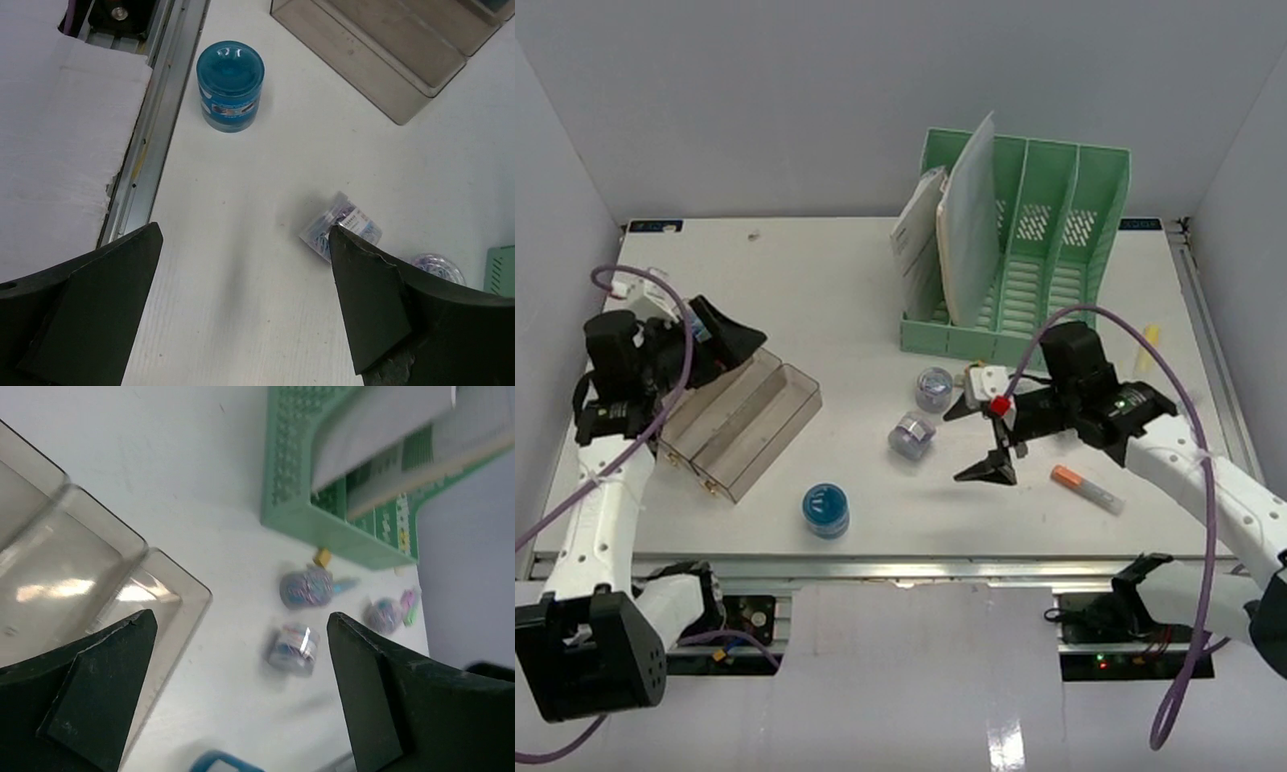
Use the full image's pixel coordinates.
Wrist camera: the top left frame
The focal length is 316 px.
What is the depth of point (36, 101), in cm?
34.0
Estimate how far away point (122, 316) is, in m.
0.11
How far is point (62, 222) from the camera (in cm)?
30.5
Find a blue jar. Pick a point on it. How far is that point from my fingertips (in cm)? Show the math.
Where the fingertips would meet: pixel (244, 232), depth: about 14.9 cm
Blue jar: pixel (230, 83), depth: about 29.5 cm
Ahead = object depth - fingertip depth = 29.5 - 14.9 = 14.6 cm
Right of the fingertips: about -1.9 cm
Down from the fingertips: about -12.3 cm
Total distance = sqrt(ahead^2 + right^2 + down^2) = sqrt(14.6^2 + (-1.9)^2 + (-12.3)^2) = 19.2 cm
